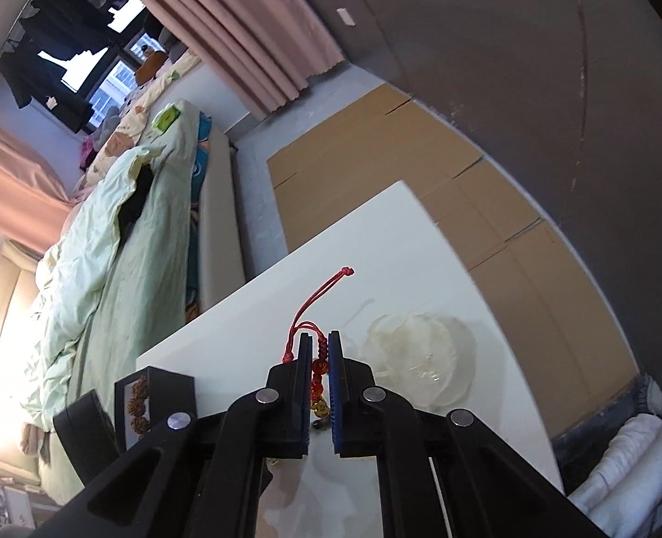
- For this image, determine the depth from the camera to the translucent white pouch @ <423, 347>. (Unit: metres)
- Looks like 0.176 m.
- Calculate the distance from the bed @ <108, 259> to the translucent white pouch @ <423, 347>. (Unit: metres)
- I get 0.784 m.
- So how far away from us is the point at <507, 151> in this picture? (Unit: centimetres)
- About 58.1 cm from the camera.
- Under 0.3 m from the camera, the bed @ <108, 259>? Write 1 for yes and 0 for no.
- 0
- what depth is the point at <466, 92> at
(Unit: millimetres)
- About 575 mm from the camera.
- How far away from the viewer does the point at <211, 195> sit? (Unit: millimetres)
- Maybe 907 mm.
